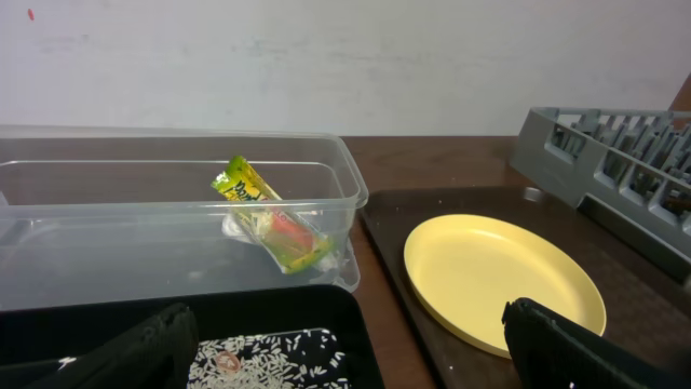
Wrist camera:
From the tips of the fingers, how far is it to the brown tray located at 646,300 in m?
0.403
how much distance between gripper fingers and the black tray located at 51,334
(Unit: m)
0.243
Please say distance from gripper finger tip until the plate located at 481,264. (Unit: m)
0.309
